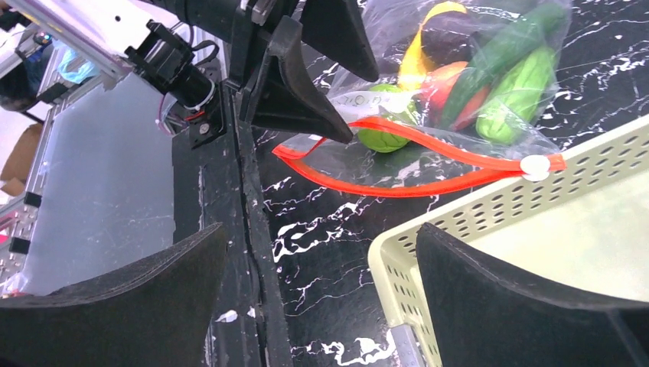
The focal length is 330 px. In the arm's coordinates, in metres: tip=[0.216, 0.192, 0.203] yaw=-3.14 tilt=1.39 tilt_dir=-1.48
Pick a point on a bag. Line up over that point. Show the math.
Bag: at (442, 118)
Going straight down, the gripper lands at: (385, 279)
Offset right in the image ~ 0.062 m
Offset up in the image ~ 0.138 m
Image right, in the arm's axes = (cos(yaw), sin(yaw)) = (cos(-3.14), sin(-3.14)) = (-1.000, -0.002)
Image up, in the arm's axes = (-sin(yaw), cos(yaw)) = (0.002, -1.000)
Move = offset right * image right + offset up * image up = 0.062 * (-1.000, -0.002) + 0.138 * (0.002, -1.000) = (-0.062, -0.138) m
New position = tip + move = (0.216, 0.192) + (-0.062, -0.138) = (0.154, 0.054) m
Distance to move = sqrt((-0.062)**2 + (-0.138)**2) = 0.151 m
Lined up to begin with (within 0.02 m)? 0.151 >= 0.02, so no
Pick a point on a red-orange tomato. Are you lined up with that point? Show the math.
Red-orange tomato: at (440, 80)
Going straight down, the gripper lands at: (385, 279)
Offset right in the image ~ 0.067 m
Offset up in the image ~ 0.174 m
Image right, in the arm's axes = (cos(yaw), sin(yaw)) = (cos(-3.14), sin(-3.14)) = (-1.000, -0.002)
Image up, in the arm's axes = (-sin(yaw), cos(yaw)) = (0.002, -1.000)
Move = offset right * image right + offset up * image up = 0.067 * (-1.000, -0.002) + 0.174 * (0.002, -1.000) = (-0.067, -0.174) m
New position = tip + move = (0.216, 0.192) + (-0.067, -0.174) = (0.149, 0.018) m
Distance to move = sqrt((-0.067)**2 + (-0.174)**2) = 0.186 m
Lined up (within 0.02 m)? 0.186 >= 0.02, so no
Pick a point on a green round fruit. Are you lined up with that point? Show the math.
Green round fruit: at (382, 141)
Going straight down, the gripper lands at: (385, 279)
Offset right in the image ~ -0.001 m
Offset up in the image ~ 0.155 m
Image right, in the arm's axes = (cos(yaw), sin(yaw)) = (cos(-3.14), sin(-3.14)) = (-1.000, -0.002)
Image up, in the arm's axes = (-sin(yaw), cos(yaw)) = (0.002, -1.000)
Move = offset right * image right + offset up * image up = -0.001 * (-1.000, -0.002) + 0.155 * (0.002, -1.000) = (0.001, -0.155) m
New position = tip + move = (0.216, 0.192) + (0.001, -0.155) = (0.217, 0.037) m
Distance to move = sqrt(0.001**2 + (-0.155)**2) = 0.155 m
Lined up (within 0.02 m)? 0.155 >= 0.02, so no
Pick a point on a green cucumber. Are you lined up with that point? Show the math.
Green cucumber: at (521, 36)
Going straight down, the gripper lands at: (385, 279)
Offset right in the image ~ 0.139 m
Offset up in the image ~ 0.192 m
Image right, in the arm's axes = (cos(yaw), sin(yaw)) = (cos(-3.14), sin(-3.14)) = (-1.000, -0.002)
Image up, in the arm's axes = (-sin(yaw), cos(yaw)) = (0.002, -1.000)
Move = offset right * image right + offset up * image up = 0.139 * (-1.000, -0.002) + 0.192 * (0.002, -1.000) = (-0.139, -0.192) m
New position = tip + move = (0.216, 0.192) + (-0.139, -0.192) = (0.077, 0.000) m
Distance to move = sqrt((-0.139)**2 + (-0.192)**2) = 0.237 m
Lined up (within 0.02 m)? 0.237 >= 0.02, so no
